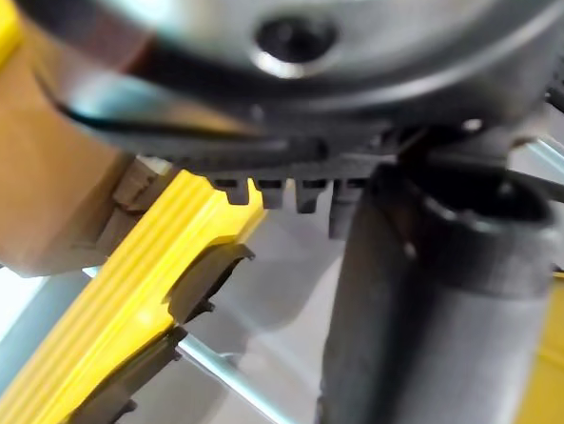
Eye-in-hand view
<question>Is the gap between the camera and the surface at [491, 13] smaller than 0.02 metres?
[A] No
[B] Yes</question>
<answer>A</answer>
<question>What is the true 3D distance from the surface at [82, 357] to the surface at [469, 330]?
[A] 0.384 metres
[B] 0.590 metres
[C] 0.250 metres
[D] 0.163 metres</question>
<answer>A</answer>
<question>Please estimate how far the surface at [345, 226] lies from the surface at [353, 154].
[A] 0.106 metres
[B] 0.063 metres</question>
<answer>B</answer>
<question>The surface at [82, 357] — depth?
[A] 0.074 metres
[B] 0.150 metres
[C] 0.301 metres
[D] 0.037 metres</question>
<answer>C</answer>
